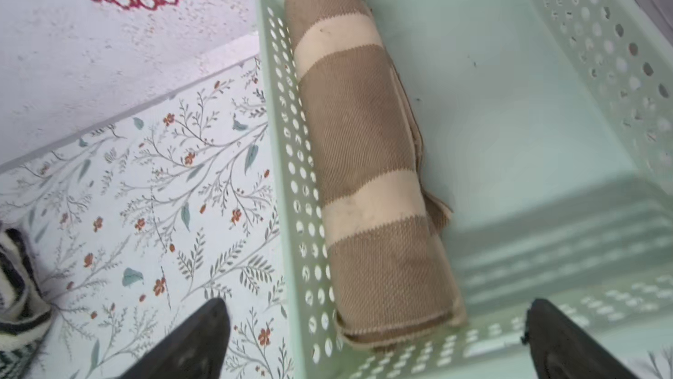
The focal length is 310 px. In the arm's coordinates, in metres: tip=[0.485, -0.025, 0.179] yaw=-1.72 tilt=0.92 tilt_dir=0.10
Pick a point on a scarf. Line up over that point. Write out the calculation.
Scarf: pixel (367, 170)
Spot straight below the gripper: (432, 305)
Offset right in the image ≈ -0.041 m
Offset up in the image ≈ 0.082 m
Image right, in the arm's axes = (cos(yaw), sin(yaw)) = (cos(-1.72), sin(-1.72)) = (-0.149, -0.989)
Image up, in the arm's axes = (-sin(yaw), cos(yaw)) = (0.989, -0.149)
Move = offset right × image right + offset up × image up = -0.041 × (-0.149, -0.989) + 0.082 × (0.989, -0.149) = (0.087, 0.028) m
New position = tip + move = (0.485, -0.025) + (0.087, 0.028) = (0.572, 0.003) m
Length of the move = √(0.087² + 0.028²) = 0.091 m
Lined up to begin with (within 0.02 m)? 0.091 ≥ 0.02, so no
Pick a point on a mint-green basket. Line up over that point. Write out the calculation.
Mint-green basket: pixel (632, 88)
Spot straight below the gripper: (432, 305)
Offset right in the image ≈ 0.136 m
Offset up in the image ≈ 0.120 m
Image right, in the arm's axes = (cos(yaw), sin(yaw)) = (cos(-1.72), sin(-1.72)) = (-0.149, -0.989)
Image up, in the arm's axes = (-sin(yaw), cos(yaw)) = (0.989, -0.149)
Move = offset right × image right + offset up × image up = 0.136 × (-0.149, -0.989) + 0.120 × (0.989, -0.149) = (0.098, -0.152) m
New position = tip + move = (0.485, -0.025) + (0.098, -0.152) = (0.583, -0.177) m
Length of the move = √(0.098² + (-0.152)²) = 0.181 m
Lined up to begin with (within 0.02 m)? 0.181 ≥ 0.02, so no
